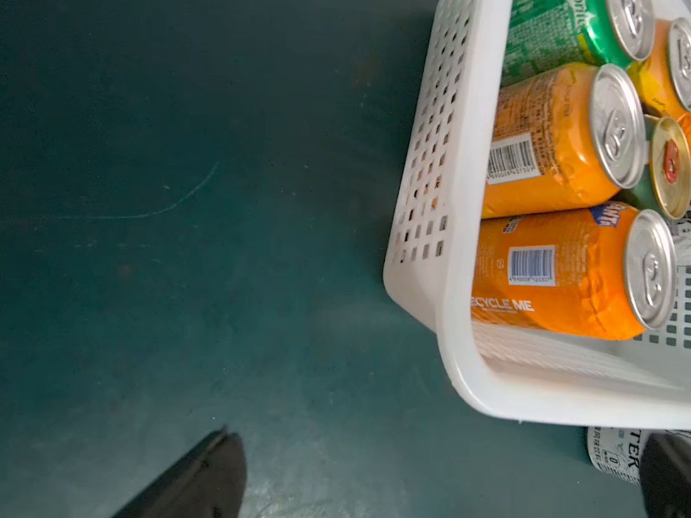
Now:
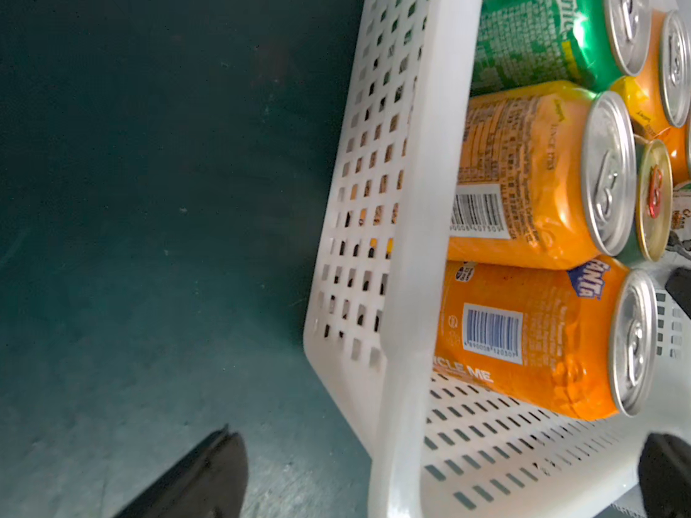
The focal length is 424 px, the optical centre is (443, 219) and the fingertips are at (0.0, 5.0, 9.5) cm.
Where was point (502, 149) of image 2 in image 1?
[531, 107]
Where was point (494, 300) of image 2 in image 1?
[533, 240]
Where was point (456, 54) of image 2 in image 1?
[492, 39]
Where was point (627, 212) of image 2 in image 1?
[639, 162]
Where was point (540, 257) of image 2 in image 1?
[565, 191]
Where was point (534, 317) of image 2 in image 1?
[563, 246]
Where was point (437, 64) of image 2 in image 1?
[478, 47]
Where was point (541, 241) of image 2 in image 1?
[563, 173]
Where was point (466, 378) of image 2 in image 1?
[512, 313]
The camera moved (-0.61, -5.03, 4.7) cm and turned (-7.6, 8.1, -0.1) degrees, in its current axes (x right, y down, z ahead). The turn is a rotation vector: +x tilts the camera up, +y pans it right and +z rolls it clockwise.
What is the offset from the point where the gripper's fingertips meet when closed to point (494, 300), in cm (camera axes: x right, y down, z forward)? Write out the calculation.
Match in image 1: (533, 240)
Lens distortion: small
Without the rotation = (533, 240) rotated by (7.6, -8.1, 0.1) degrees = (472, 184)
Disparity in y = 184 − 300 = -116 px
Pixels from centre = 184 − 219 = -35 px
Depth = (focal length × move down − pixels from centre × move ahead) ÷ disparity = (424 × (-5.03) − (-35) × 4.7) ÷ (-116) = (-2132.72 − (-164.5)) ÷ (-116) = -1968.22 ÷ (-116) = 17.0 cm
Right of the camera ≈ 2.0 cm
Down from the camera ≈ 3.1 cm
Offset = (right, down, depth) − fingertips = (2.0, 3.1, 17.0) − (0.0, 5.0, 9.5) = (2.0, -1.9, 7.5) cm
Would the fingertips close on that exact spot? no
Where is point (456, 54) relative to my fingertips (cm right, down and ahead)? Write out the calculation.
Match in image 1: (492, 39)
Lens distortion: small, but non-square pixels can throw off triangulation
Depth by eye ≈ 10.8 cm
Right of the camera ≈ 0.3 cm
Down from the camera ≈ -3.9 cm
Offset = (right, down, depth) − fingertips = (0.3, -3.9, 10.8) − (0.0, 5.0, 9.5) = (0.3, -8.9, 1.3) cm
Would the fingertips close on that exact spot? no
